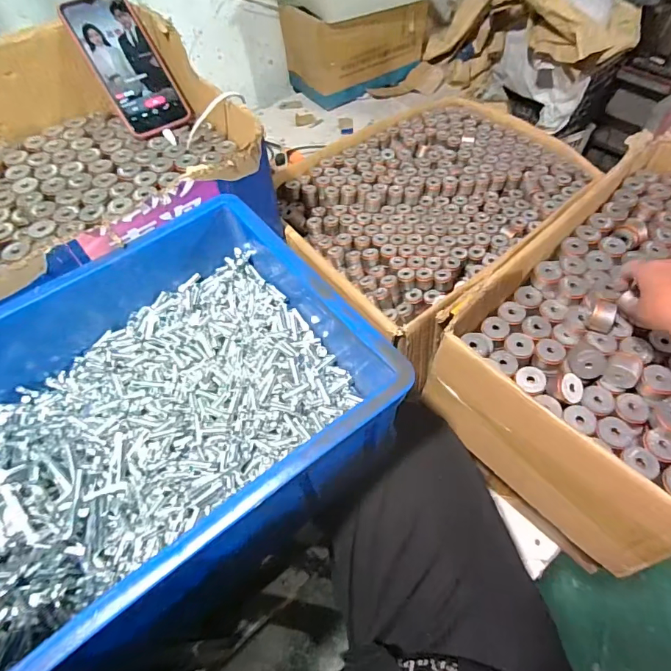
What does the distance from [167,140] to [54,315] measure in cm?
25.8

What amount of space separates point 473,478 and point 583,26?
1.22 metres

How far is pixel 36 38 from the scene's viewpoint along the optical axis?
0.51 metres

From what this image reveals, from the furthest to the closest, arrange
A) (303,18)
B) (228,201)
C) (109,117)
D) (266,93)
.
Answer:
(266,93) → (303,18) → (109,117) → (228,201)

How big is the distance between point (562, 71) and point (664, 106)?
849 mm

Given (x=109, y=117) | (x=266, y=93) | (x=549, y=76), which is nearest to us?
(x=109, y=117)

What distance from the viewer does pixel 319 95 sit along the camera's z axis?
3.976 feet

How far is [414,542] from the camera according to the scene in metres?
0.42

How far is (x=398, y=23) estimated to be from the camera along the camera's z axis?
1127mm

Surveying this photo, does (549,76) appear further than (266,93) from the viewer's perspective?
Yes

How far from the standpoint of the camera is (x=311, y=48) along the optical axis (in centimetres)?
108.2

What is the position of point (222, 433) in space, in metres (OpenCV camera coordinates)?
(-0.103, 0.089, 0.406)

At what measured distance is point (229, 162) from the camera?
0.45 metres

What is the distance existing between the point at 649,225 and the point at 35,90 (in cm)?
84.0

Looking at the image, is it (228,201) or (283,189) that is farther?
(283,189)

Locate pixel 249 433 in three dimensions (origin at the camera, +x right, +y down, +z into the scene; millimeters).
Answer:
(-78, 88, 405)

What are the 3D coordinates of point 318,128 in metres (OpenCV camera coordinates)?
(-0.045, -0.575, 1.175)

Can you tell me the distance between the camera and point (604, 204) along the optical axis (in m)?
0.63

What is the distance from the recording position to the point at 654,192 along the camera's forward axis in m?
0.64

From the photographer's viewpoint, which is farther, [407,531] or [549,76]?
[549,76]

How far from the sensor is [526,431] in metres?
0.44

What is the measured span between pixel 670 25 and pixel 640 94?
267 mm

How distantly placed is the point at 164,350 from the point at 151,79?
0.35 m
